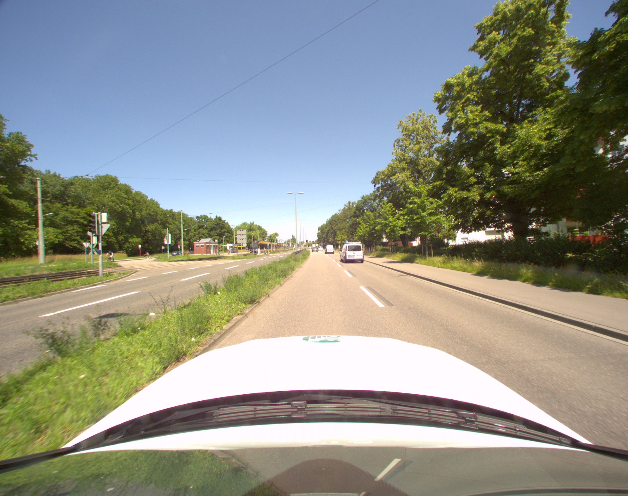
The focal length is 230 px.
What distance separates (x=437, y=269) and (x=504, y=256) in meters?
5.23

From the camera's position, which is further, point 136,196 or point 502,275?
point 136,196

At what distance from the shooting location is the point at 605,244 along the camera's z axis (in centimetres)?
907

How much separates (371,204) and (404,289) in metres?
47.7

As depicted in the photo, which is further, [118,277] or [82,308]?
[118,277]

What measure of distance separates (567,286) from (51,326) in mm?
11285

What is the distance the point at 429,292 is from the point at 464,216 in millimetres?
12706

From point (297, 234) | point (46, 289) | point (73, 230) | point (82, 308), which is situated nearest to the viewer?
point (82, 308)

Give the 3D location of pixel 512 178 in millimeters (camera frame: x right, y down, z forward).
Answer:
(11463, -3985, 13867)

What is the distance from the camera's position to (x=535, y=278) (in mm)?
7966

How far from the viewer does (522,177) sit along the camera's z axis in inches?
538

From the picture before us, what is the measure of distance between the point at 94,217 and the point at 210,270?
58.6 meters

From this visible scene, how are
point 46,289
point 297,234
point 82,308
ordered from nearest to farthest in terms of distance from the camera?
point 82,308 → point 46,289 → point 297,234

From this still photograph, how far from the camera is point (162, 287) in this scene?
9844mm

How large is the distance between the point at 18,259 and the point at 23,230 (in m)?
4.08

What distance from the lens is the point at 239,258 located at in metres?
34.6

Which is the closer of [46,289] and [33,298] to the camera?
[33,298]

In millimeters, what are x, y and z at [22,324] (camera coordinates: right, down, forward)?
(-6598, 1718, 5246)

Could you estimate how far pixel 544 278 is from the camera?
774 cm

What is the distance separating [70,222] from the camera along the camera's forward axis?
51178mm

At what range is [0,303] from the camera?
7729 millimetres

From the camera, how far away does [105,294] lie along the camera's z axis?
8.88 metres

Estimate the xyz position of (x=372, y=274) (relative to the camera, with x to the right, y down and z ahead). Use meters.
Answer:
(2.87, 1.48, 12.58)
